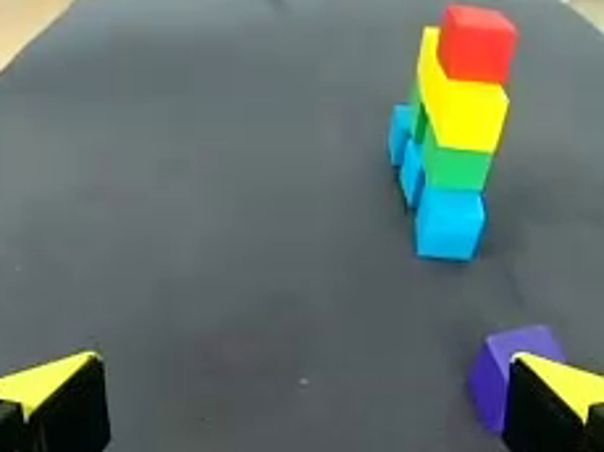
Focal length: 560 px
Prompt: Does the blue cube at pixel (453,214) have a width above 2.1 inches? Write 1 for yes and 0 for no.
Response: 0

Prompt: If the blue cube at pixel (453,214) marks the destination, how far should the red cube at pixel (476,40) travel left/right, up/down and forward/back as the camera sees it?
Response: left by 0.3 inches, down by 3.3 inches, forward by 1.0 inches

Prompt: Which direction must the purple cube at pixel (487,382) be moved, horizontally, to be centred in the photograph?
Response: left

